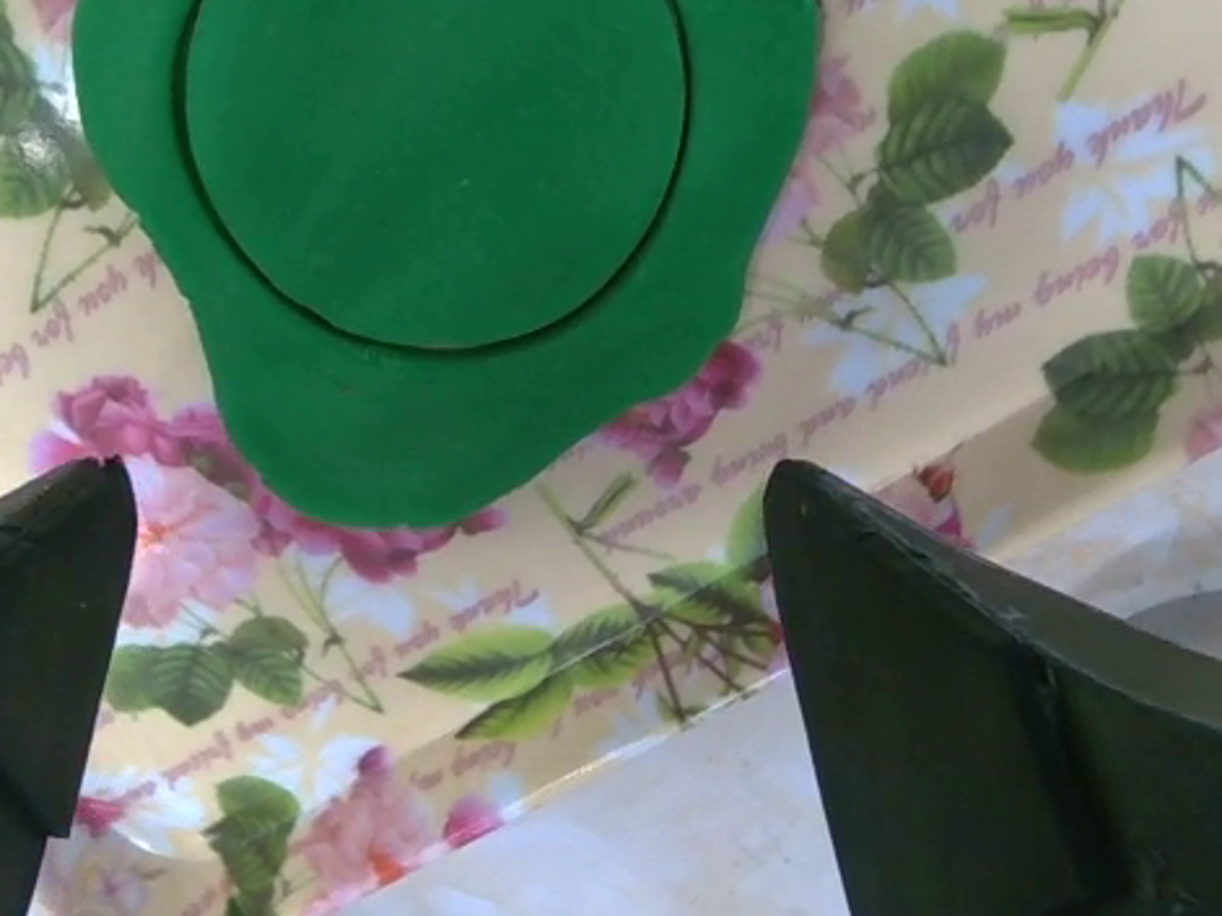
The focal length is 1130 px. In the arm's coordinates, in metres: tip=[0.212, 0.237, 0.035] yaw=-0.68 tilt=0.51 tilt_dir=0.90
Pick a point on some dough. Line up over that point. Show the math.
Dough: pixel (460, 349)
Where the gripper would land: (443, 432)
Gap right in the picture ≈ 0.003 m
Gap up in the picture ≈ 0.014 m
Picture right, in the arm's axes = (cos(yaw), sin(yaw)) = (cos(-0.68), sin(-0.68)) = (0.778, -0.629)
Picture up, in the arm's axes = (-sin(yaw), cos(yaw)) = (0.629, 0.778)
Move = gap right * picture right + gap up * picture up = 0.003 * (0.778, -0.629) + 0.014 * (0.629, 0.778) = (0.011, 0.009) m
Goal = tip + move = (0.212, 0.237) + (0.011, 0.009) = (0.223, 0.246) m
Distance to move = sqrt(0.011^2 + 0.009^2) = 0.014 m
Lined up to begin with (within 0.02 m)? 0.014 < 0.02, so yes
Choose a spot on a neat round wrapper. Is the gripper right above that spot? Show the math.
Neat round wrapper: pixel (434, 86)
Where the gripper would land: (443, 432)
Gap right in the picture ≈ -0.001 m
Gap up in the picture ≈ 0.051 m
Picture right, in the arm's axes = (cos(yaw), sin(yaw)) = (cos(-0.68), sin(-0.68)) = (0.778, -0.629)
Picture up, in the arm's axes = (-sin(yaw), cos(yaw)) = (0.629, 0.778)
Move = gap right * picture right + gap up * picture up = -0.001 * (0.778, -0.629) + 0.051 * (0.629, 0.778) = (0.031, 0.040) m
Goal = tip + move = (0.212, 0.237) + (0.031, 0.040) = (0.243, 0.277) m
Distance to move = sqrt(0.031^2 + 0.040^2) = 0.051 m
Lined up (within 0.02 m)? 0.051 >= 0.02, so no
